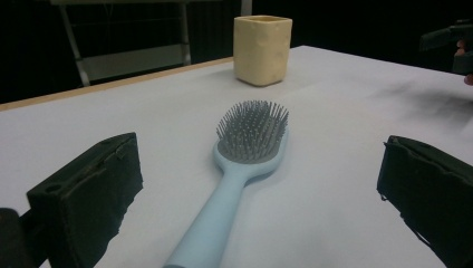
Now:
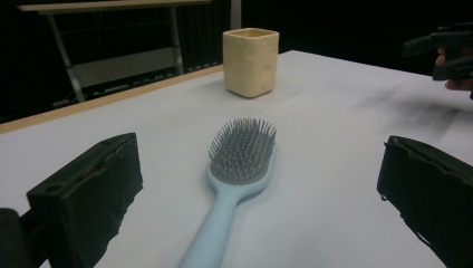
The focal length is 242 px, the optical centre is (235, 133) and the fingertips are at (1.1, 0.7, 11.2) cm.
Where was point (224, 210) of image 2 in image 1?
[232, 188]
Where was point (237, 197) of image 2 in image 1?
[245, 176]
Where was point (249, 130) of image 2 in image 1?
[259, 109]
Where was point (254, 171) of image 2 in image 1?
[265, 151]
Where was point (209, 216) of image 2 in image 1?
[214, 193]
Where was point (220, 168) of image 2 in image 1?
[228, 145]
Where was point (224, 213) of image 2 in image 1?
[231, 191]
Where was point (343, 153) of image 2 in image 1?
[357, 141]
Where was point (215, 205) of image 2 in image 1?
[221, 185]
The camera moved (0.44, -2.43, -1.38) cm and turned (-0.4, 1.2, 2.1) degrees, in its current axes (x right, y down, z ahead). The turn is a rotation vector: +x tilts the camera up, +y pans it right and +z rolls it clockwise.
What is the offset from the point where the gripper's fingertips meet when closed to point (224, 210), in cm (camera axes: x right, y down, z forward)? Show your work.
In image 1: (232, 188)
Lens distortion: small
With the camera's turn undone = (232, 188) rotated by (0.4, -1.2, -2.1) degrees = (229, 186)
Parallax in y = 186 - 210 = -24 px
Pixels from centre = 186 - 133 = 53 px
Depth = (focal length * move down - pixels from centre * move ahead) / parallax = (242 * (-2.43) - 53 * (-1.38)) / (-24) = (-588.06 - (-73.14)) / (-24) = -514.92 / (-24) = 21.5 cm
Right of the camera = (x - centre x) * depth / focal length = (224 - 235) * 21.5 / 242 = -1.0 cm
Down from the camera = (y - centre y) * depth / focal length = (210 - 133) * 21.5 / 242 = 6.8 cm
From the fingertips = (right, down, depth) - fingertips = (-1.0, 6.8, 21.5) - (1.1, 0.7, 11.2) = (-2.1, 6.1, 10.3) cm
Between the fingers? no
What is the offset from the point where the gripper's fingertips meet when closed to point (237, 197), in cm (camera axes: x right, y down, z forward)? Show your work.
In image 1: (245, 176)
Lens distortion: small
With the camera's turn undone = (245, 176) rotated by (0.4, -1.2, -2.1) degrees = (241, 174)
Parallax in y = 174 - 197 = -23 px
Pixels from centre = 174 - 133 = 41 px
Depth = (focal length * move down - pixels from centre * move ahead) / parallax = (242 * (-2.43) - 41 * (-1.38)) / (-23) = (-588.06 - (-56.58)) / (-23) = -531.48 / (-23) = 23.1 cm
Right of the camera = (x - centre x) * depth / focal length = (237 - 235) * 23.1 / 242 = 0.2 cm
Down from the camera = (y - centre y) * depth / focal length = (197 - 133) * 23.1 / 242 = 6.1 cm
From the fingertips = (right, down, depth) - fingertips = (0.2, 6.1, 23.1) - (1.1, 0.7, 11.2) = (-0.9, 5.4, 11.9) cm
Between the fingers? no
